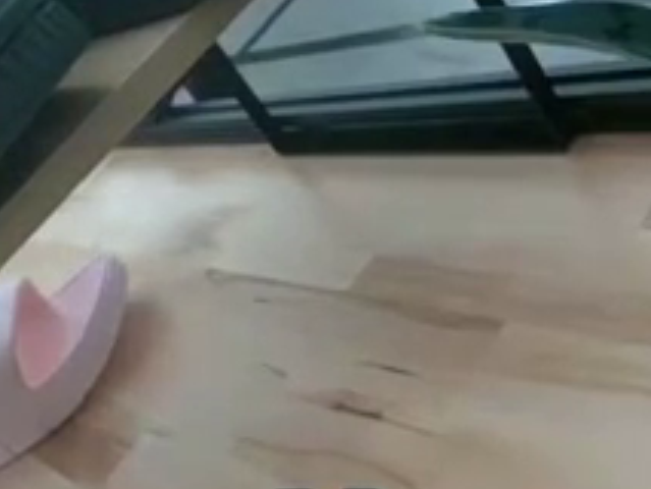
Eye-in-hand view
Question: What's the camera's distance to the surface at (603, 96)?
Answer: 41.1 centimetres

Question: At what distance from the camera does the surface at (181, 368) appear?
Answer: 46.5 centimetres

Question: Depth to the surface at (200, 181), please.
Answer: 62.0 centimetres

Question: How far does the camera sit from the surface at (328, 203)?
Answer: 50.2 centimetres

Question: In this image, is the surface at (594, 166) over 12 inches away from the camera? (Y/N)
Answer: Y

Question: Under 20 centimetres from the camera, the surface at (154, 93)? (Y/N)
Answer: N

